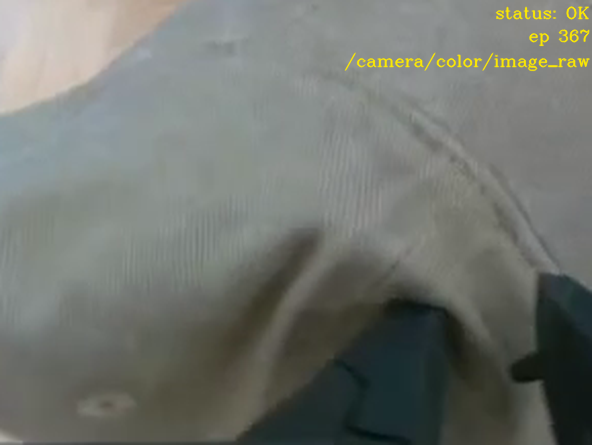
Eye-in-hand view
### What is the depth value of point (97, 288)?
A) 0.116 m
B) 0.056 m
A

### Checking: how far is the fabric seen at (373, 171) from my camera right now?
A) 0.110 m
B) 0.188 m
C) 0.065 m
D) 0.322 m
A

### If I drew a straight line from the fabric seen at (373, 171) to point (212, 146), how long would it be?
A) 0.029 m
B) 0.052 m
A

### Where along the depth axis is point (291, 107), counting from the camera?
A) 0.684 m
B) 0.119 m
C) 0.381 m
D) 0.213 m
B

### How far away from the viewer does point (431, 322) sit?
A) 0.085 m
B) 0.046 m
A

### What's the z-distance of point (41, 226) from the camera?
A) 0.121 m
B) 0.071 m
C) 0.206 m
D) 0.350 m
A

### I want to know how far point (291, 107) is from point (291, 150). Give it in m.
0.009 m.

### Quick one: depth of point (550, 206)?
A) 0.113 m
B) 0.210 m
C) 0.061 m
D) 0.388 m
A

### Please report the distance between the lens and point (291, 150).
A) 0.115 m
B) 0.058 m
A

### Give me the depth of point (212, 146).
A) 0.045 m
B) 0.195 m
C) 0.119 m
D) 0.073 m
C

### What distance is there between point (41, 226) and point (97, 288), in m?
0.015 m.

